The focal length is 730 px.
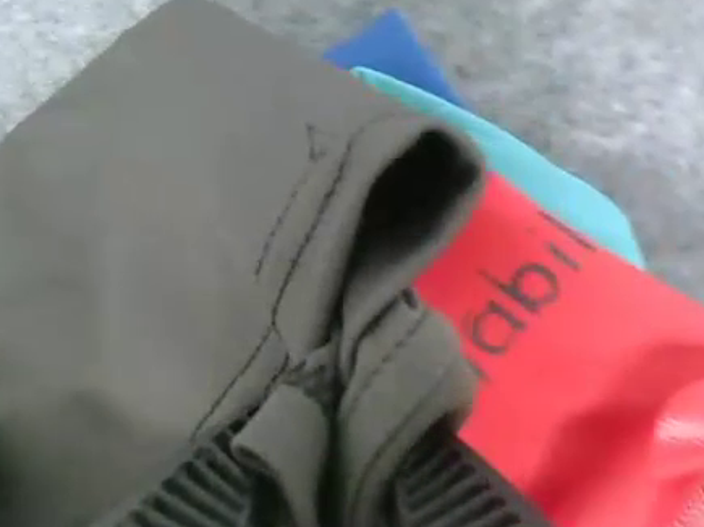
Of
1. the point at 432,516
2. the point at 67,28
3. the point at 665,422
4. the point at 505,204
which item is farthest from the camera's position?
the point at 67,28

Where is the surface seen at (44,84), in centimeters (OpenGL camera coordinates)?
(-9.6, 5.6, -23.7)

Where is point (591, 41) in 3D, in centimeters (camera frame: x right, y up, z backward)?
(8.0, 7.4, -24.4)

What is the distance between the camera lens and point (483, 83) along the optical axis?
0.795 feet

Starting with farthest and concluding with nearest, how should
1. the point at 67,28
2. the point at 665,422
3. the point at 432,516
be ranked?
1. the point at 67,28
2. the point at 665,422
3. the point at 432,516

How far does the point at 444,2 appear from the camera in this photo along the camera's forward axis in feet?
0.80

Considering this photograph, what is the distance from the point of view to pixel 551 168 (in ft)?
0.70

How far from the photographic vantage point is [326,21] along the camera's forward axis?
0.24m

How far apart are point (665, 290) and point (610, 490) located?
0.162ft

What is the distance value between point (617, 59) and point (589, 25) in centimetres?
1.5

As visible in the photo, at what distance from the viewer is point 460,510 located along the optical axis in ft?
0.31

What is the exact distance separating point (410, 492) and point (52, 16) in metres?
0.20

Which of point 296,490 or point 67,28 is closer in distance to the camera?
point 296,490

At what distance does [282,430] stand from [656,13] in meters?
0.21

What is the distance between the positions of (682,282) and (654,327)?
3.25 inches

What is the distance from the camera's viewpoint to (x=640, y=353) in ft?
0.55

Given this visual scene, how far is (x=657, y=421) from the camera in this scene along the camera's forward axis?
163mm

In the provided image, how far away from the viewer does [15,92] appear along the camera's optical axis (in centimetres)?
23.7

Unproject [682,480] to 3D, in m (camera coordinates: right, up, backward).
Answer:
(0.076, -0.050, -0.164)

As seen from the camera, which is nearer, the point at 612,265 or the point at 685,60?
the point at 612,265

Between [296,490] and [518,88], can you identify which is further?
[518,88]

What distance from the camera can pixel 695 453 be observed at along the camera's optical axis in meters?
0.16

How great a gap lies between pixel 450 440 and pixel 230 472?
0.110ft
